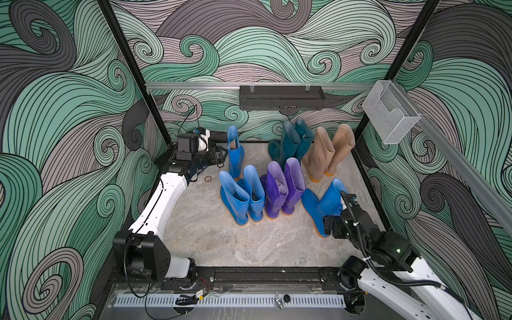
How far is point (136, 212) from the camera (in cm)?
94.3
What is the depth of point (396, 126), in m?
0.78
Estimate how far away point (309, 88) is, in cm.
95.6
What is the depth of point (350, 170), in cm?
110.0
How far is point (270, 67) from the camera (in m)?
0.92
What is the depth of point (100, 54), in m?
0.72
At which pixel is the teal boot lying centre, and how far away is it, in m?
(306, 138), 0.890 m
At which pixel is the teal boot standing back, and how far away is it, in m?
(282, 150), 0.987 m
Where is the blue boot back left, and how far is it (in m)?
(236, 202), 0.694 m
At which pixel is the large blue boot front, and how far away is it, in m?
(257, 202), 0.678 m
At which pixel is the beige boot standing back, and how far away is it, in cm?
(315, 160), 95.7 cm
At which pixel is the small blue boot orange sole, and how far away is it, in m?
(236, 152), 0.851 m
